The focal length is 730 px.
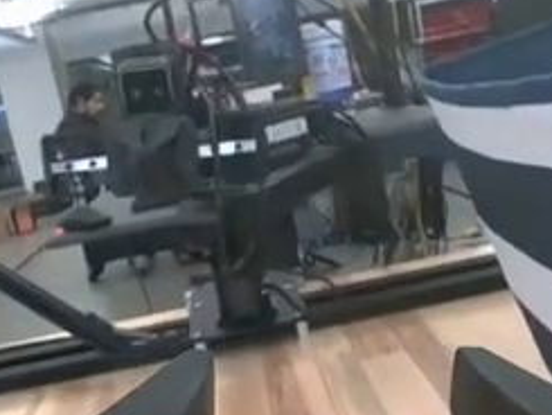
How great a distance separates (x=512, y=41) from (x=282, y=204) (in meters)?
0.36

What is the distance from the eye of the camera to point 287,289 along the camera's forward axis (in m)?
0.80

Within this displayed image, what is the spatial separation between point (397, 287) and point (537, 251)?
444 millimetres

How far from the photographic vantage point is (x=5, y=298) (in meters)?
0.79

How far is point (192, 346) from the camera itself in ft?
2.50

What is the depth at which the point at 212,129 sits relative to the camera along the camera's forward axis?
2.034 ft

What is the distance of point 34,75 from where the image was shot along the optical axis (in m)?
4.39

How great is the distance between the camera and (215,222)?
760mm

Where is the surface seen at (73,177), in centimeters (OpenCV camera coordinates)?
(-17.2, -2.5, 61.9)

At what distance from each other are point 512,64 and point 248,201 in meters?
0.33

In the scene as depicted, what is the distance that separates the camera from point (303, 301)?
2.593 ft

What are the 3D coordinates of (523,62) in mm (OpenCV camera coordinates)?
(173, -101, 521)

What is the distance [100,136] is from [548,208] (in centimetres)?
38.4

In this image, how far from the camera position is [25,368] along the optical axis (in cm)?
77.6

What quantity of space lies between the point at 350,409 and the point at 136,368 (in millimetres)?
273

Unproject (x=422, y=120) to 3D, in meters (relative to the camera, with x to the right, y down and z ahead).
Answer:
(0.265, -0.156, 1.342)

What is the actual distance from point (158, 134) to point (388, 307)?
1.116 feet

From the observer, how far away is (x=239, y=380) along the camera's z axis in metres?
0.67
